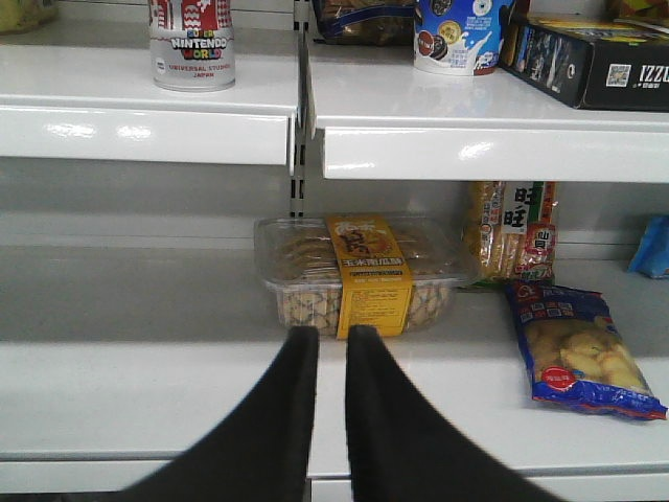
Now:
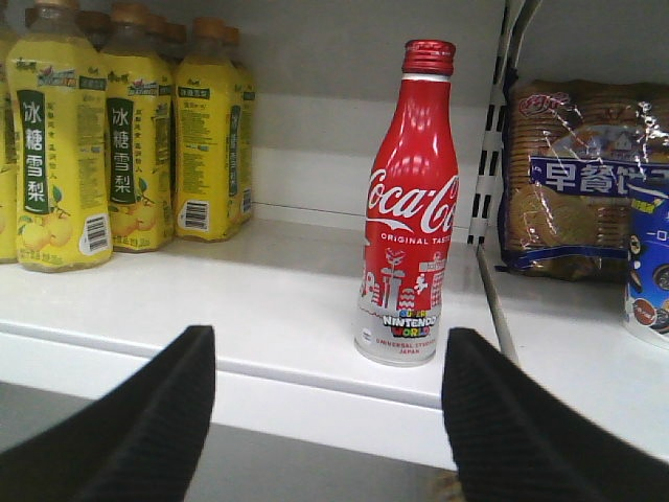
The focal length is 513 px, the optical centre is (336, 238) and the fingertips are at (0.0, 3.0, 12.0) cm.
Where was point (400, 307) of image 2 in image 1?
[186, 27]
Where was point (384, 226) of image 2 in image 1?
out of view
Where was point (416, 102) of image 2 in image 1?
out of view
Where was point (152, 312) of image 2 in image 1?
out of view
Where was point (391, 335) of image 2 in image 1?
[182, 58]
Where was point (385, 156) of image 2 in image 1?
out of view
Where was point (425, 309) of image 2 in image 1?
[213, 29]
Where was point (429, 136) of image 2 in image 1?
out of view
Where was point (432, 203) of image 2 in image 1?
out of view
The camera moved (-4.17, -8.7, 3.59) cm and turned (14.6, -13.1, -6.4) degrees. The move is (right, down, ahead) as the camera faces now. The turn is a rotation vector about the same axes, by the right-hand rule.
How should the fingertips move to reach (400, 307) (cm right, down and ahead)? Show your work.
Match in image 1: (186, 27)
Lens distortion: small
With the camera's turn undone = (186, 27) rotated by (-14.6, 13.1, 6.4) degrees = (328, 165)
Parallax in y = 165 - 307 = -142 px
Pixels from centre = 165 - 238 = -73 px
Depth = (focal length × move down - pixels from centre × move ahead) / parallax = (513 × (-8.7) - (-73) × 3.59) / (-142) = (-4463.1 - (-262.07)) / (-142) = -4201.03 / (-142) = 29.6 cm
Right of the camera = (x - centre x) × depth / focal length = (400 - 336) × 29.6 / 513 = 3.7 cm
Down from the camera = (y - centre y) × depth / focal length = (307 - 238) × 29.6 / 513 = 4.0 cm
From the fingertips = (right, down, depth) - fingertips = (3.7, 4.0, 29.6) - (0.0, 3.0, 12.0) = (3.7, 1.0, 17.6) cm
Is that point where the fingertips would close? no
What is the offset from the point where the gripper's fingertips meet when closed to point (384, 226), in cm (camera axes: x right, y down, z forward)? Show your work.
Match in image 1: out of view, so can't triangulate
Depth by eye ≈ 28.9 cm
Right of the camera = (x - centre x) × depth / focal length = (384 - 336) × 28.9 / 513 = 2.7 cm
Down from the camera = (y - centre y) × depth / focal length = (226 - 238) × 28.9 / 513 = -0.7 cm
From the fingertips = (right, down, depth) - fingertips = (2.7, -0.7, 28.9) - (0.0, 3.0, 12.0) = (2.7, -3.7, 16.9) cm
Is that point where the fingertips would close? no
